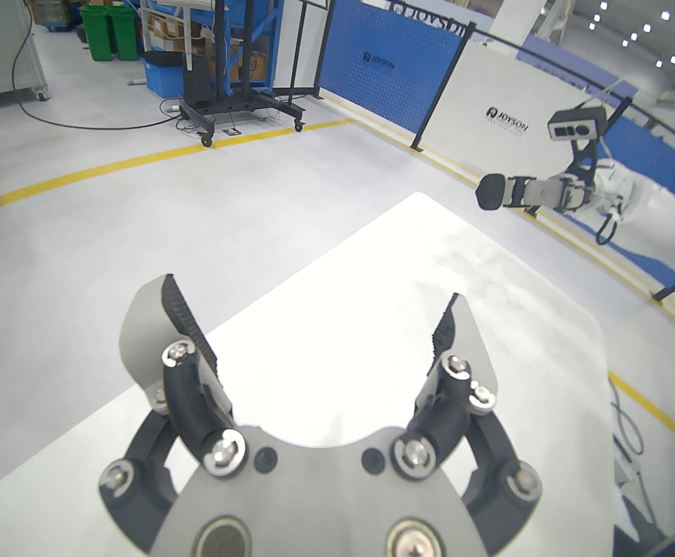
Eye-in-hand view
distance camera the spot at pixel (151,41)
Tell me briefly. Roughly 2.41 m.
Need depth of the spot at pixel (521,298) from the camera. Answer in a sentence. The camera is 0.55 m from the spot at pixel (521,298).
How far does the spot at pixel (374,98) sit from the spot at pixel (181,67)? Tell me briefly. 2.06 m or so.
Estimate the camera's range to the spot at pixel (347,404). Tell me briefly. 0.30 m from the camera.
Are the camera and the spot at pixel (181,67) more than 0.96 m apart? Yep
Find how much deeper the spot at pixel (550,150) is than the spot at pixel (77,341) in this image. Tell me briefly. 1.34 m behind.
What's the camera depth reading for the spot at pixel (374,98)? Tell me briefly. Close to 2.92 m.
